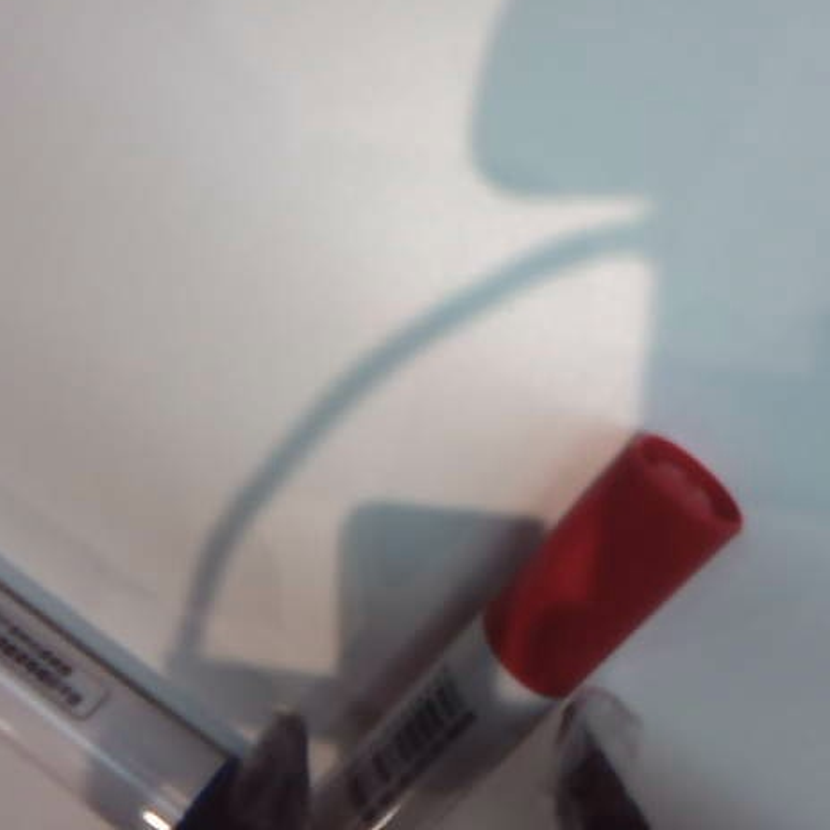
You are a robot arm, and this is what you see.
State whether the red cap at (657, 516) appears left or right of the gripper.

right

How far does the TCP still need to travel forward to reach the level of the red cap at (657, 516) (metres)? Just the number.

0.008

